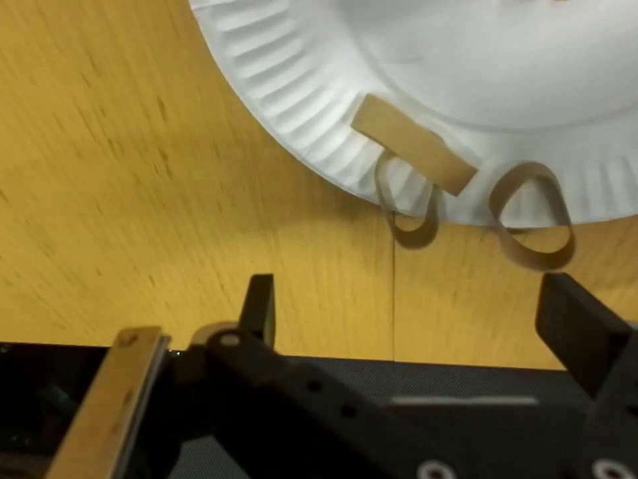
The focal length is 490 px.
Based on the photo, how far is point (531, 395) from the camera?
1.211ft

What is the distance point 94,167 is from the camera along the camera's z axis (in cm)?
24.1

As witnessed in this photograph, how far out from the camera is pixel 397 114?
0.576 feet

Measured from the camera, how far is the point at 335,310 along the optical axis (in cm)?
32.1

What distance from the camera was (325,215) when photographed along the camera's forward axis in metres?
0.249

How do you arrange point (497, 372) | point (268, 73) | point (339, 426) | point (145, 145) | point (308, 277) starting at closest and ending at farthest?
point (339, 426) < point (268, 73) < point (145, 145) < point (308, 277) < point (497, 372)

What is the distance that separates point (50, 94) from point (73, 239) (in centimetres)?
11.0

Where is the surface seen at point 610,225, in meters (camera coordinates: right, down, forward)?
(0.136, -0.007, 0.228)

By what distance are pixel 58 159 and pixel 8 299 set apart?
0.598ft

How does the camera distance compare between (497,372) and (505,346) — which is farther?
(497,372)

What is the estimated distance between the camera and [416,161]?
0.184 m

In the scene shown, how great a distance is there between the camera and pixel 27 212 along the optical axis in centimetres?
27.8

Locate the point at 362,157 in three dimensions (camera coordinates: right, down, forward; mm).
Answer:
(18, -34, 199)

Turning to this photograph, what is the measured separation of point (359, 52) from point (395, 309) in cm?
17.9

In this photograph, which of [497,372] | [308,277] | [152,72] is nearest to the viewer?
[152,72]

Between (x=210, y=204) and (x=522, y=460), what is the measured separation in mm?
201

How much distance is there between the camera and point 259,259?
0.287 meters

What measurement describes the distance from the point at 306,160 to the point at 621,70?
4.59 inches

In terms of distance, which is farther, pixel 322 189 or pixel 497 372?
pixel 497 372

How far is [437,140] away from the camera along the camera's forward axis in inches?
7.11

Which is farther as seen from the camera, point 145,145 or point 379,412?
point 145,145

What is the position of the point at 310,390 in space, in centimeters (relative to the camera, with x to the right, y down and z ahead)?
(-0.2, 2.8, 9.0)

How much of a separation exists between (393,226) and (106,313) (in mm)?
253
